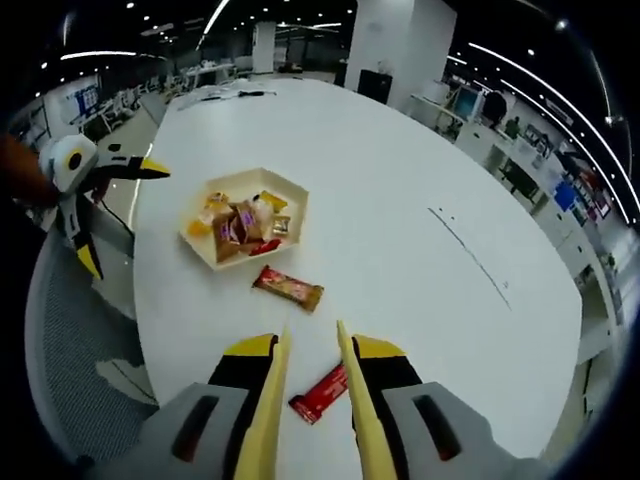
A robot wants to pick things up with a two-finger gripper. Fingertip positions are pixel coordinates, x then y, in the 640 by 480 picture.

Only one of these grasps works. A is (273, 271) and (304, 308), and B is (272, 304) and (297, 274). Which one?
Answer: B

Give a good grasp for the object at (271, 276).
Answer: [[280, 305], [295, 273]]

